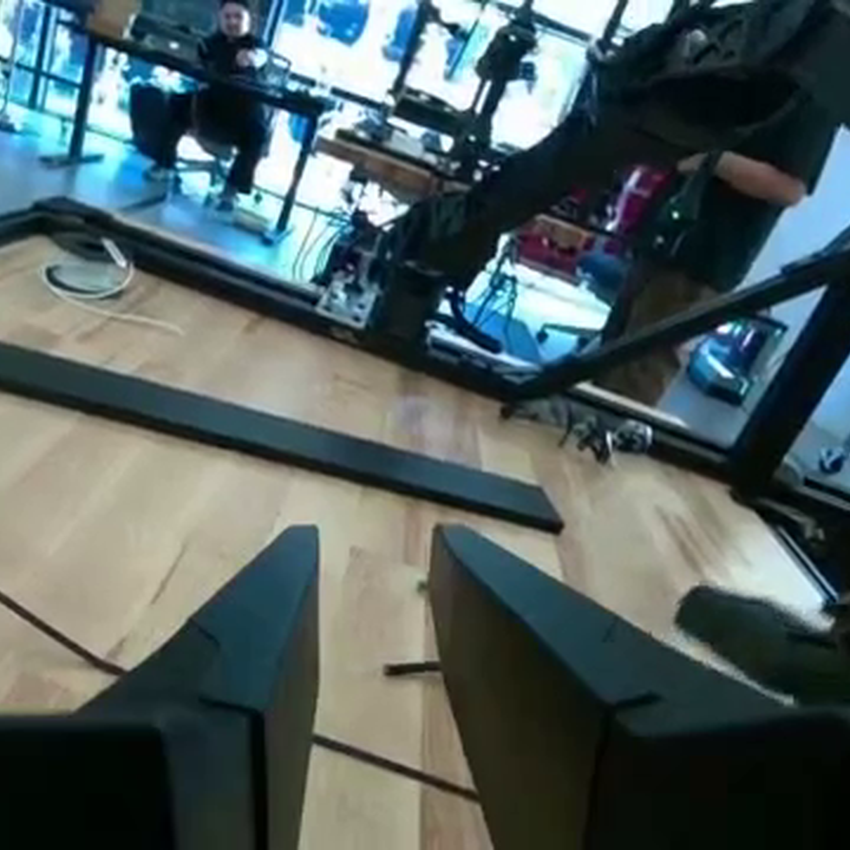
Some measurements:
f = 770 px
Down or up in the picture: which way must the flat black strip at (265,430) go to end up at the thin dark ziptie at (8,605)?
Down.
In the picture, do the jaws of the gripper sit to the left or to the right of the thin dark ziptie at (8,605)?
Right.
With the gripper not moving, is it right or left that the flat black strip at (265,430) must go in the image to align with it?
Right.
Would carrying the flat black strip at (265,430) to the thin dark ziptie at (8,605) move it farther from the camera or closer to the camera?
Closer.
